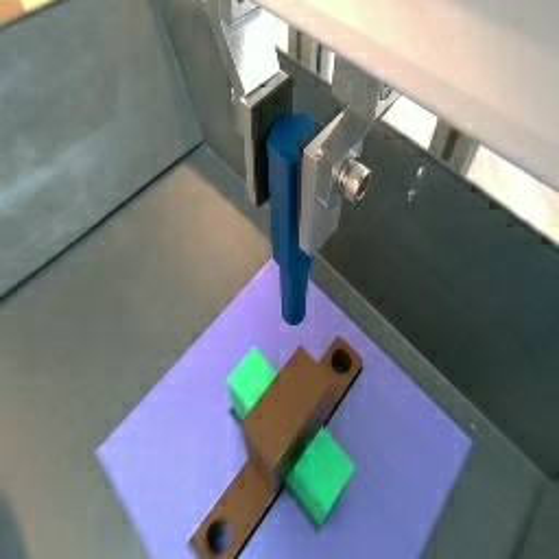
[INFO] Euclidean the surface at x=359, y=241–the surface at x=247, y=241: 15 cm
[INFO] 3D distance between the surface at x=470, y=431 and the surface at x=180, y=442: 29 cm
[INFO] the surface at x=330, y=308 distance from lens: 35 cm
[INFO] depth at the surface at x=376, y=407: 31 cm
